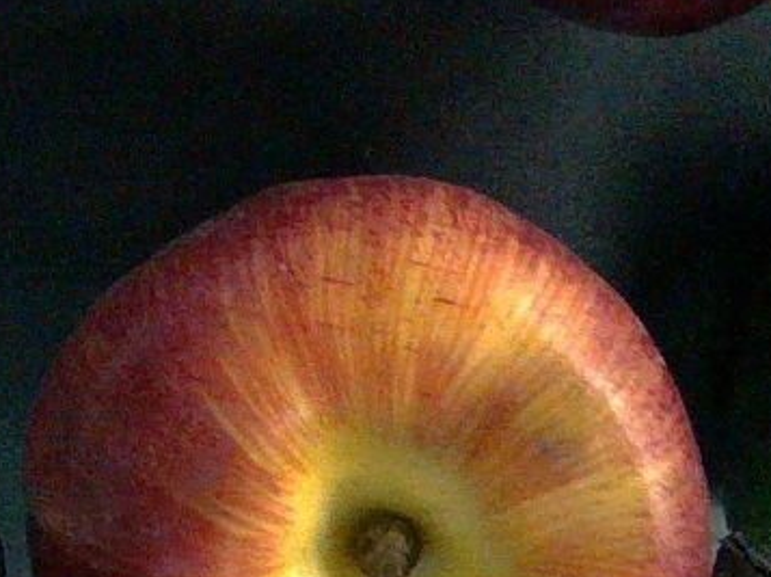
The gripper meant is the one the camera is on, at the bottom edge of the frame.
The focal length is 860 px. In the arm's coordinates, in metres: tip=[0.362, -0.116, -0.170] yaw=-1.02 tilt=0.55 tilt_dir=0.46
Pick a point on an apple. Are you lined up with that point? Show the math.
Apple: pixel (242, 381)
Where the gripper would land: (353, 562)
Gap right in the picture ~ -0.013 m
Gap up in the picture ~ 0.021 m
Picture right, in the arm's axes = (cos(yaw), sin(yaw)) = (cos(-1.02), sin(-1.02)) = (0.523, -0.852)
Picture up, in the arm's axes = (-sin(yaw), cos(yaw)) = (0.852, 0.523)
Move = gap right * picture right + gap up * picture up = -0.013 * (0.523, -0.852) + 0.021 * (0.852, 0.523) = (0.011, 0.022) m
Target = tip + move = (0.362, -0.116) + (0.011, 0.022) = (0.373, -0.094) m
Distance to move = sqrt(0.011**2 + 0.022**2) = 0.025 m
Lined up (within 0.02 m)? 0.025 >= 0.02, so no
